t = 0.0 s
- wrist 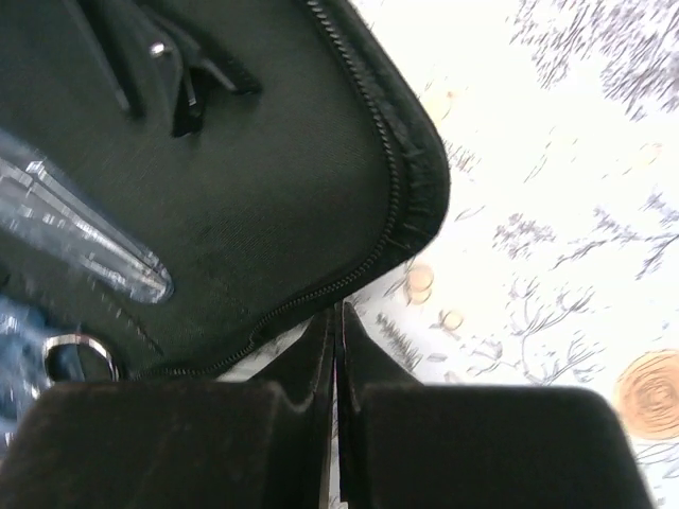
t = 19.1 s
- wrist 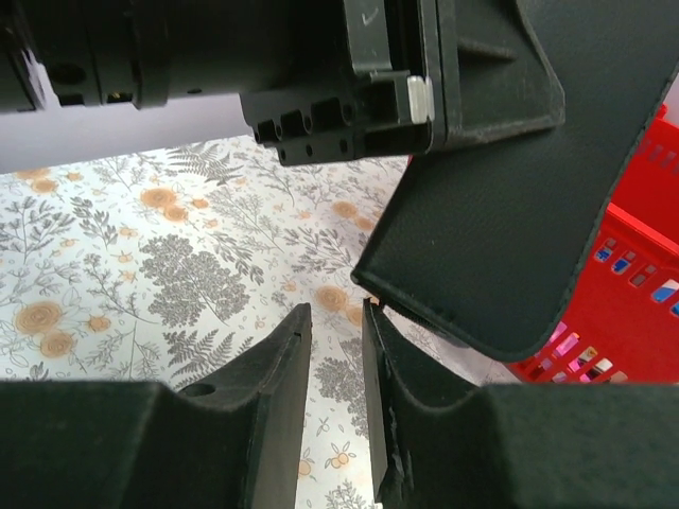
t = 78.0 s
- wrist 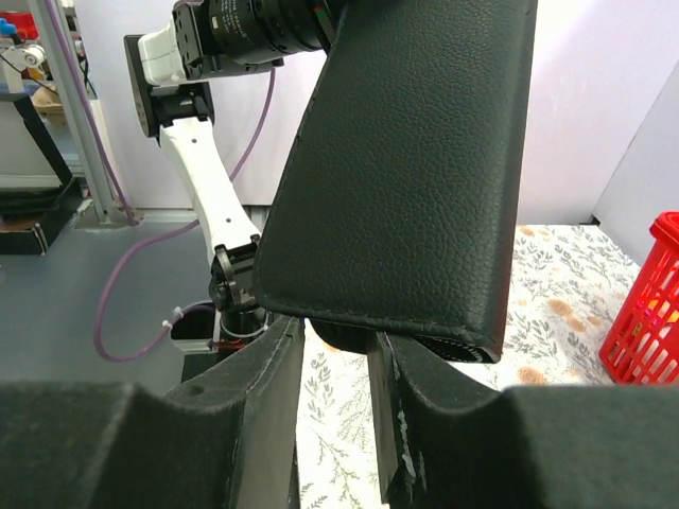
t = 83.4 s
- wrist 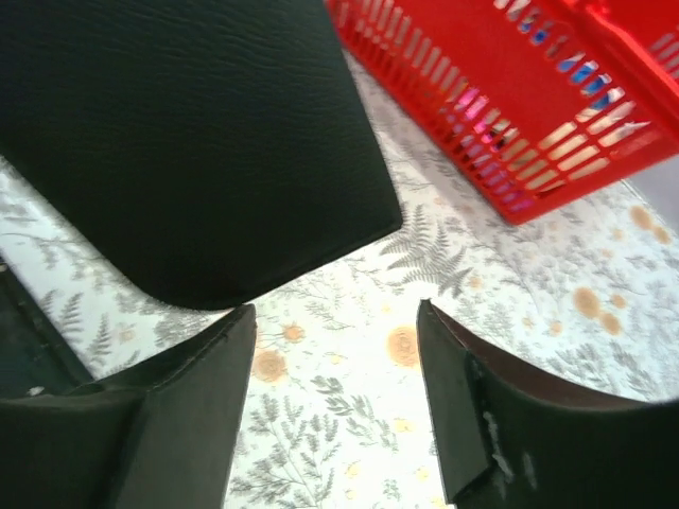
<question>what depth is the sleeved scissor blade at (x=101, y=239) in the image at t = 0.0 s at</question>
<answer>5.5 inches, roughly.</answer>
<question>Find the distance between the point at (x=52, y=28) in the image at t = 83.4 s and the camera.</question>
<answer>3.4 inches from the camera.</answer>
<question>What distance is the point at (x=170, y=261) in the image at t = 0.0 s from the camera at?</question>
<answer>Roughly 5.6 inches from the viewpoint.</answer>
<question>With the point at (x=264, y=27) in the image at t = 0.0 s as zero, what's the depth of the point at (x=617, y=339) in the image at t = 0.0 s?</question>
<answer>by 1.1 inches</answer>
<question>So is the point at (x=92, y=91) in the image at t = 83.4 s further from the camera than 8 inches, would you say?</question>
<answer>no</answer>
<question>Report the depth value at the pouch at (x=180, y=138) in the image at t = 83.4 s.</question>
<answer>It's about 4.1 inches away.</answer>
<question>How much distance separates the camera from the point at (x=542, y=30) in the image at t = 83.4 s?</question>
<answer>It's about 14.1 inches away.</answer>
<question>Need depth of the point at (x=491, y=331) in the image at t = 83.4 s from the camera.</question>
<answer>Roughly 18.4 inches.</answer>
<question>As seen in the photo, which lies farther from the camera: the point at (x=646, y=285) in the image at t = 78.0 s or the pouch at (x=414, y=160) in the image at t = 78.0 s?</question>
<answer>It would be the point at (x=646, y=285) in the image at t = 78.0 s.</answer>
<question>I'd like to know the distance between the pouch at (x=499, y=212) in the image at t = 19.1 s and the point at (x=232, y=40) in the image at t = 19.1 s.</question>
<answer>Roughly 3.9 inches in a straight line.</answer>
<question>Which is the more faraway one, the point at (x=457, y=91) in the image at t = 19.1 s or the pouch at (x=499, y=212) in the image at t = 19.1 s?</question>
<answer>Farther: the pouch at (x=499, y=212) in the image at t = 19.1 s</answer>
